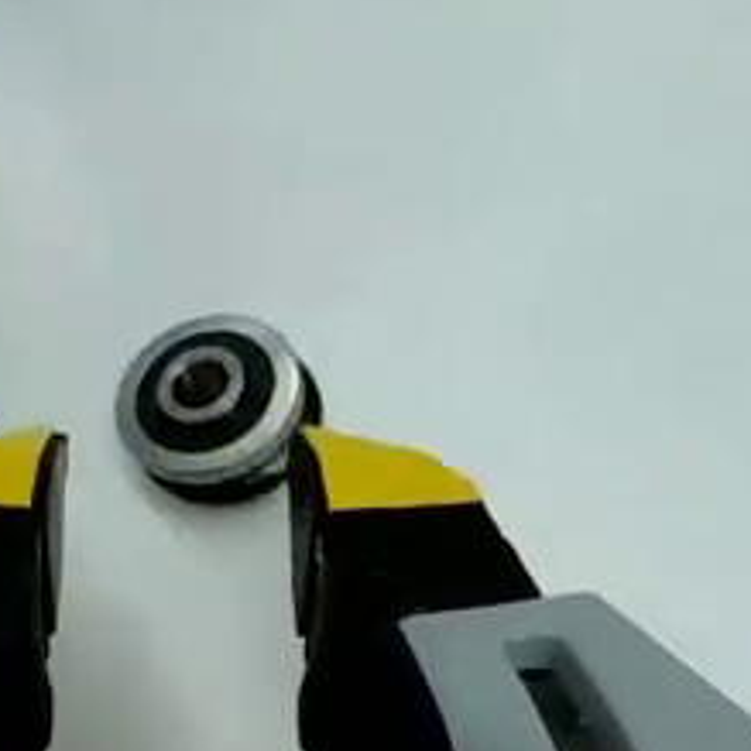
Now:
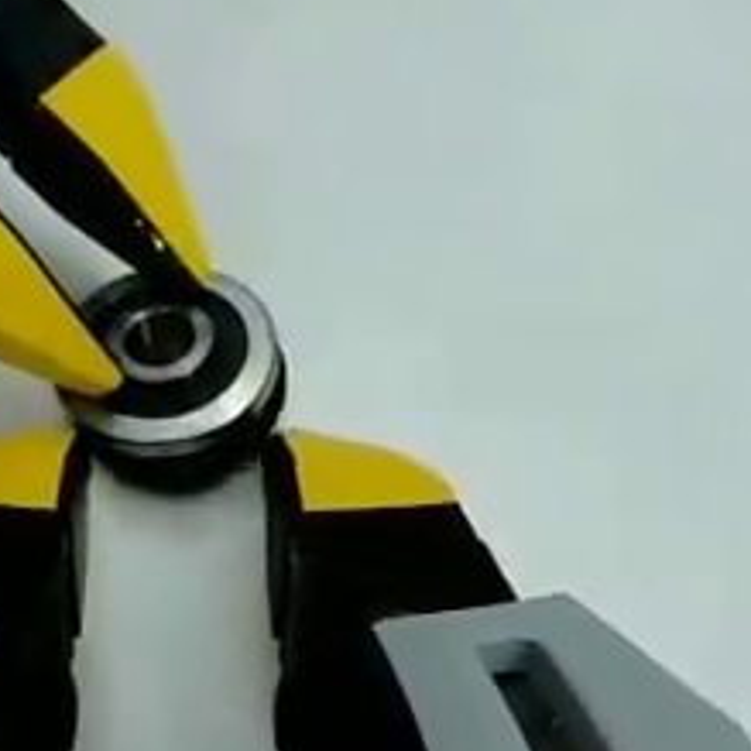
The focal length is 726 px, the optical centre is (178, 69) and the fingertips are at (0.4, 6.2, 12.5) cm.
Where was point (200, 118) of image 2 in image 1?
[209, 153]
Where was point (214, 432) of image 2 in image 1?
[250, 458]
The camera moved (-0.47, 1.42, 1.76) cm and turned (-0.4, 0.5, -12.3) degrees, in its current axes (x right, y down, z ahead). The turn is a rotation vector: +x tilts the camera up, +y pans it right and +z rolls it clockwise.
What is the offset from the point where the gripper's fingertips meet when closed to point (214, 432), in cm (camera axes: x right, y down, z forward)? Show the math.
Same point in image 1: (250, 458)
Lens distortion: too large to triangulate
Estimated depth ≈ 11.3 cm
Right of the camera ≈ 0.6 cm
Down from the camera ≈ 6.2 cm
From the fingertips = (right, down, depth) − fingertips = (0.6, 6.2, 11.3) − (0.4, 6.2, 12.5) = (0.2, 0.0, -1.2) cm
Would the fingertips close on that exact spot? yes
